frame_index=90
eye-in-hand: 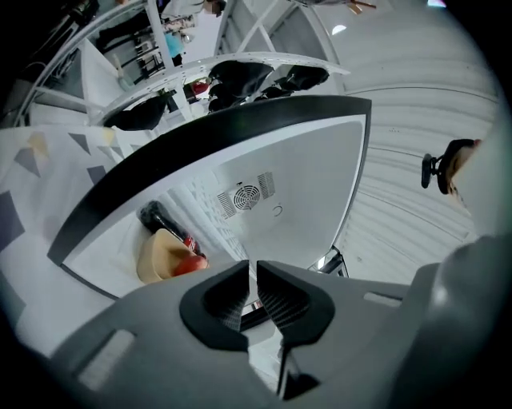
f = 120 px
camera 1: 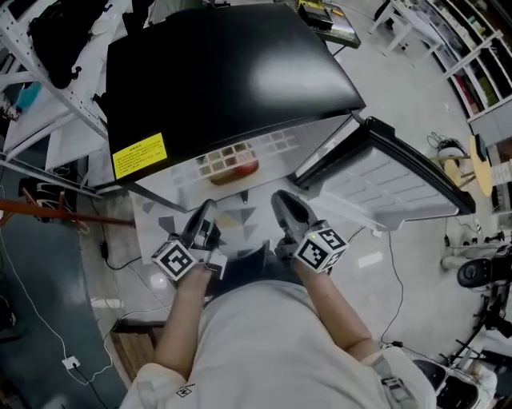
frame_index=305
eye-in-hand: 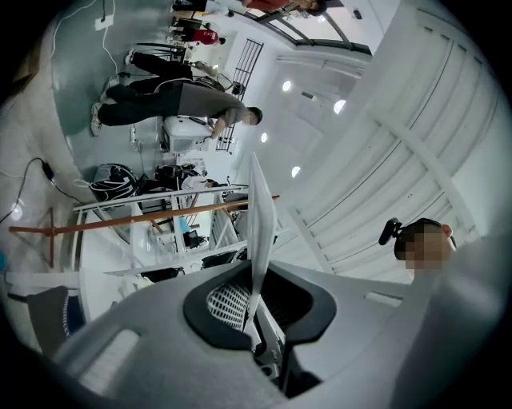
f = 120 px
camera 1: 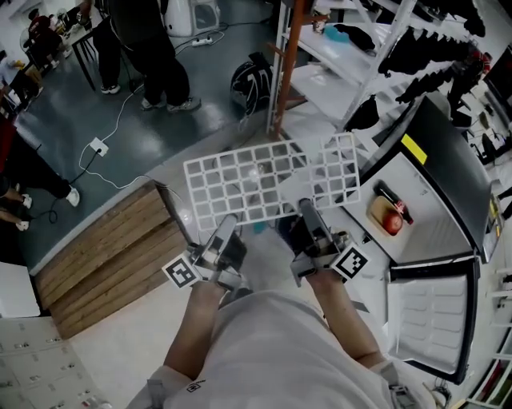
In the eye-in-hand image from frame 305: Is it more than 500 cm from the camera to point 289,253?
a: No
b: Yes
a
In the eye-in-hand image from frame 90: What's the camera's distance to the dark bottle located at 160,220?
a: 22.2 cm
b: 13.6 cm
a
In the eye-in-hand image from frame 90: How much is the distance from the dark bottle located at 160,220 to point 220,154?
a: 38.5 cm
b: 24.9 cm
b
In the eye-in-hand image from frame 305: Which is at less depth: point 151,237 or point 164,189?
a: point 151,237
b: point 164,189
a
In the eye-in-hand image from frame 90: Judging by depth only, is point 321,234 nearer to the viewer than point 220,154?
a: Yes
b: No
b
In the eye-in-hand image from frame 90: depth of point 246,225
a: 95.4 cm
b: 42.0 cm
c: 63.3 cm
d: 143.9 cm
b
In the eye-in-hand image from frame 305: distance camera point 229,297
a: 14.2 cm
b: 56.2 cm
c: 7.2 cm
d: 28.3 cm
c
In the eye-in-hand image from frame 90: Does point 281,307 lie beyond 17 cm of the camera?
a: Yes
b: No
b
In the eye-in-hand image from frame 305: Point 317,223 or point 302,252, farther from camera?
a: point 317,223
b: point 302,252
b
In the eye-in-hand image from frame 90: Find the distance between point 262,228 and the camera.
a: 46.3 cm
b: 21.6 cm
a
